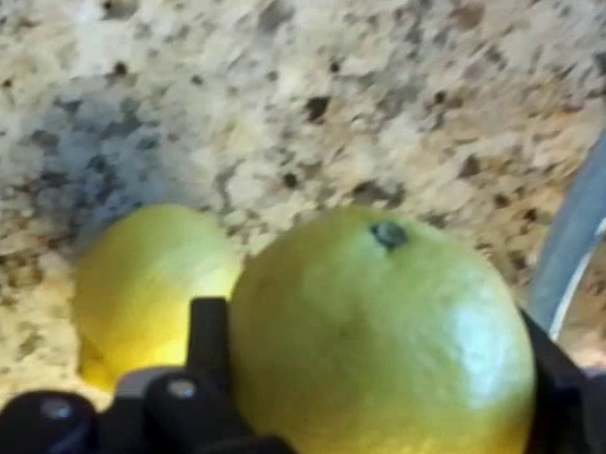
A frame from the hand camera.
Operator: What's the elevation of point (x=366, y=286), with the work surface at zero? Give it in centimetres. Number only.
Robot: 17.1
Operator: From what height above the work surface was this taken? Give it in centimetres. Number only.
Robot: 28.4
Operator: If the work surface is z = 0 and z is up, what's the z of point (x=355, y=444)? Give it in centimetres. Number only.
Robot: 18.5
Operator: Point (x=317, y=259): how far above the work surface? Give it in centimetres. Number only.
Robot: 16.4
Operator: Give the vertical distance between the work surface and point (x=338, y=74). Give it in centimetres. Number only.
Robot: 0.0
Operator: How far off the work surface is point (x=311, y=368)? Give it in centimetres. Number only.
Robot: 17.8
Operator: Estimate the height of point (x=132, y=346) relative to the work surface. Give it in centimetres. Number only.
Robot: 5.9
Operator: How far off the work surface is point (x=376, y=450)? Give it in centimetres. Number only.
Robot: 18.6
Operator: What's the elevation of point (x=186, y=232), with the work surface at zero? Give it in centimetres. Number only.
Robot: 3.8
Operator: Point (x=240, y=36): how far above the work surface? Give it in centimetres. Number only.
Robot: 0.0
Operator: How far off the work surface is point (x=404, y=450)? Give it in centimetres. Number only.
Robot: 18.6
